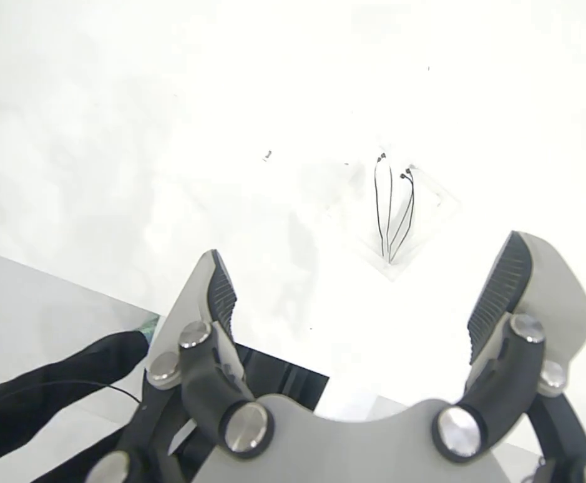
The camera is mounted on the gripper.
| distance from camera to the point at (476, 222) (mm) | 240 |
| depth of the point at (471, 271) (mm) | 252 |
| the point at (238, 424) depth (from camera) (mm) | 61 |
| depth of the point at (582, 4) (mm) | 176 |
